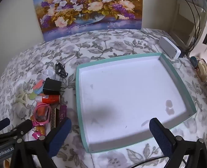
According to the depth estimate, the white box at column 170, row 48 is 288 millimetres from the camera.
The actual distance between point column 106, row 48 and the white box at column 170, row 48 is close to 263 millimetres.
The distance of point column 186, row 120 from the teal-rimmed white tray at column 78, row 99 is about 299 millimetres.
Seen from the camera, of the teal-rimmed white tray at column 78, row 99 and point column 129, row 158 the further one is the teal-rimmed white tray at column 78, row 99.
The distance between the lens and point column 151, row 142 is 162 millimetres.
